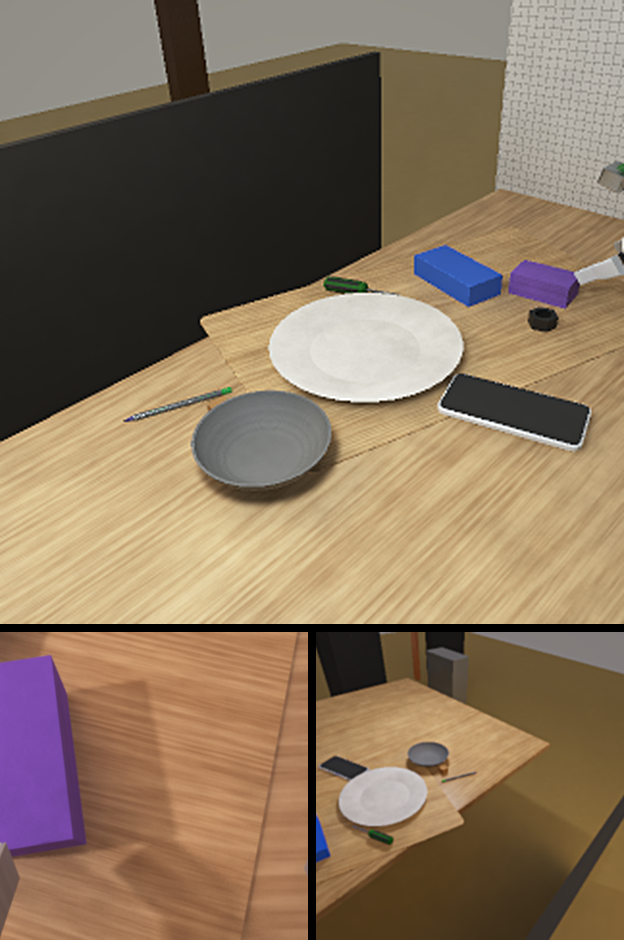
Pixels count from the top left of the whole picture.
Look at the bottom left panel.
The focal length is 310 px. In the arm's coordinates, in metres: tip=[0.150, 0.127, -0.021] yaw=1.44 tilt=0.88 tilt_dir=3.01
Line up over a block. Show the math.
Block: at (9, 760)
Going straight down, the gripper lands at: (156, 858)
Offset right in the picture ≈ -0.060 m
Offset up in the picture ≈ 0.041 m
Picture right, in the arm's axes = (cos(yaw), sin(yaw)) = (cos(1.44), sin(1.44)) = (0.130, 0.991)
Picture up, in the arm's axes = (-sin(yaw), cos(yaw)) = (-0.991, 0.130)
Move = offset right × picture right + offset up × picture up = -0.060 × (0.130, 0.991) + 0.041 × (-0.991, 0.130) = (-0.048, -0.054) m
Target = tip + move = (0.150, 0.127) + (-0.048, -0.054) = (0.102, 0.073) m
Length of the move = √((-0.048)² + (-0.054)²) = 0.072 m
Lined up already (within 0.02 m)? 0.072 ≥ 0.02, so no
